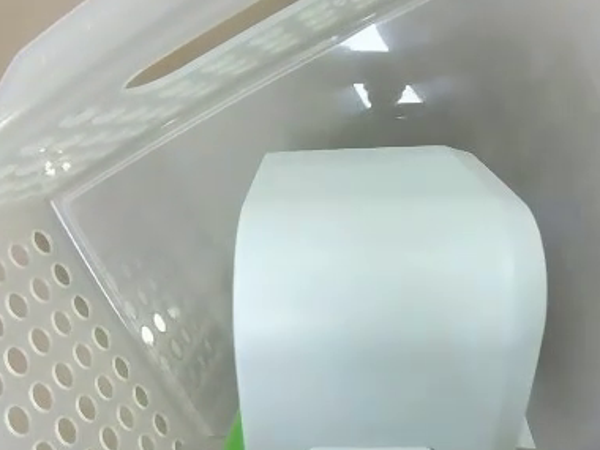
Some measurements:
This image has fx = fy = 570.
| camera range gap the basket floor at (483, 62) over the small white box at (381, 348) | 3.1 inches |
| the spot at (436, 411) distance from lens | 3.1 inches |
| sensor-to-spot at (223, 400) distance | 7.6 inches |
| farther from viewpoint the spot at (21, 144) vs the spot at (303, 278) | the spot at (21, 144) |
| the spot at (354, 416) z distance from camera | 3.1 inches |
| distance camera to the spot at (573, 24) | 5.8 inches |
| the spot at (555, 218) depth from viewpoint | 6.4 inches |
